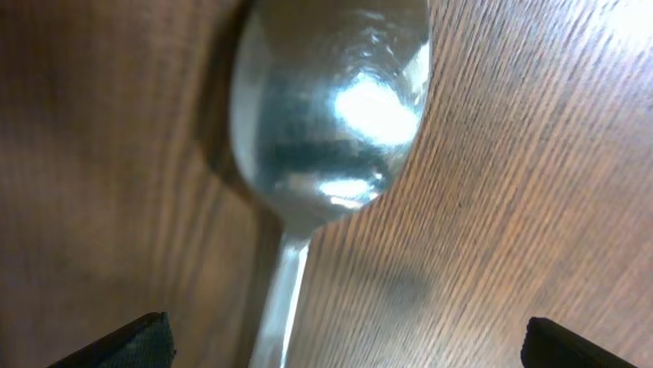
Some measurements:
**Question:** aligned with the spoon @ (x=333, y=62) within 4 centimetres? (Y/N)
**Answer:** N

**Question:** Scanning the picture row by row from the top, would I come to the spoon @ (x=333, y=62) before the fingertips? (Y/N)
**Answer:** Y

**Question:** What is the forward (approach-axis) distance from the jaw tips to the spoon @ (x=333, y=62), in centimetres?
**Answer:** 1.2

